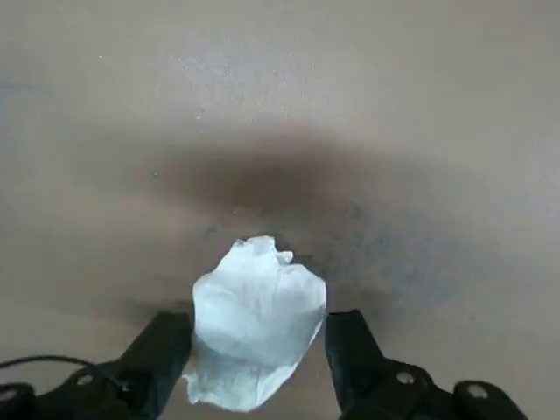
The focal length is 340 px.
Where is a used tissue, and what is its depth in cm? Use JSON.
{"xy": [257, 311], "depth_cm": 13.2}
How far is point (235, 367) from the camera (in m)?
0.133
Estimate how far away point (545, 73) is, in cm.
14.1
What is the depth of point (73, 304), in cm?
16.3
